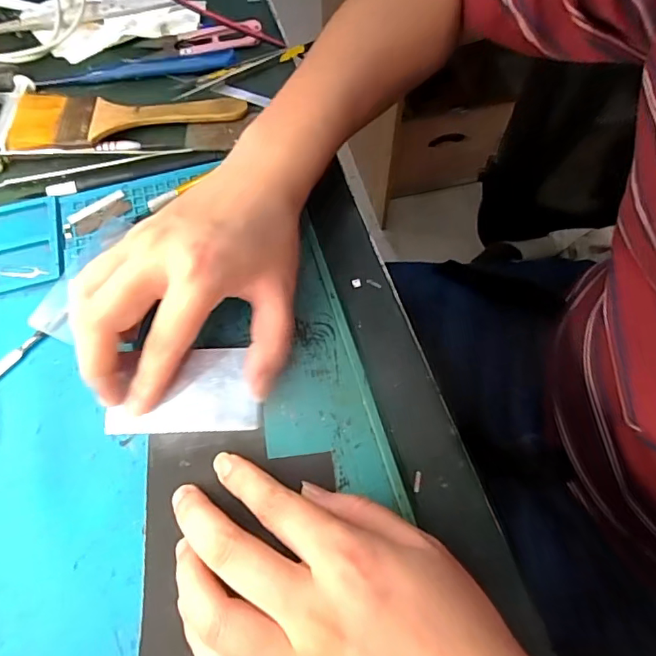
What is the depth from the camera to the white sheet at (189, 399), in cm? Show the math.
Edges: (105, 411), (259, 405)
Actual size across the line of sight: about 8.4 cm
Size in the image = sqrt((259 - 105)^2 + (411 - 405)^2) = 154 px
Focal length: about 500 px
Distance = focal length * actual size / size in the image = 500 * 8.4 / 154 = 27.3 cm
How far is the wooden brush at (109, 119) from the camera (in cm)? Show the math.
Edges: (12, 119), (243, 118)
Actual size across the line of sight: about 16.7 cm
Size in the image = sqrt((243 - 12)^2 + (119 - 118)^2) = 231 px
Distance = focal length * actual size / size in the image = 500 * 16.7 / 231 = 36.1 cm
